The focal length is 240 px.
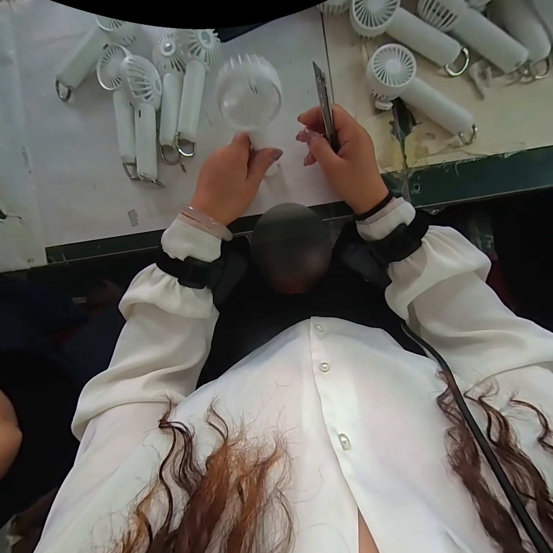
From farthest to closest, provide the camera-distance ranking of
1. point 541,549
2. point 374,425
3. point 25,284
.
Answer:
point 25,284, point 374,425, point 541,549

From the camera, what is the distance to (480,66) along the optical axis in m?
0.31

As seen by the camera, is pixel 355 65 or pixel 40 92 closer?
pixel 355 65

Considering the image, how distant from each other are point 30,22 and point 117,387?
1.843 feet

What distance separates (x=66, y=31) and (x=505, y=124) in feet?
2.13

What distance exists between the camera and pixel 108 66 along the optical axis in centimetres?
32.8

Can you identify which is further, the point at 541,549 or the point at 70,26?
the point at 70,26

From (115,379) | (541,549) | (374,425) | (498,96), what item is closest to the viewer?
(541,549)

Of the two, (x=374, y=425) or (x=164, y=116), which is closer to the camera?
(x=374, y=425)

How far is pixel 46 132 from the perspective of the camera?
36.8 centimetres

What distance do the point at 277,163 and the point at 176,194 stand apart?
15.4 centimetres

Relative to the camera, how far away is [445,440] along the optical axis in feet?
0.56

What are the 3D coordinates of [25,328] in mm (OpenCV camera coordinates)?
(-824, 171, 797)

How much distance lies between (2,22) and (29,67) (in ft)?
0.27

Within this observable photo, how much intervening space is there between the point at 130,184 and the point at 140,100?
0.11m

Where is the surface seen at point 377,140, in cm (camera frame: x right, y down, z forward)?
(13.9, -18.6, 33.2)

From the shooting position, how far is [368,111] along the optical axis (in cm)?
32.8

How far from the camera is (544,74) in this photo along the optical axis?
0.31 meters

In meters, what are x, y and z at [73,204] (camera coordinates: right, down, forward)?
(-0.302, -0.108, 0.361)

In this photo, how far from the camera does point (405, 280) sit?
30.6 cm

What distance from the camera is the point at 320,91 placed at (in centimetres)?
25.8

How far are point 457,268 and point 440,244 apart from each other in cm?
3.1

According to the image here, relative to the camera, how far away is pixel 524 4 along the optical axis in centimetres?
28.7
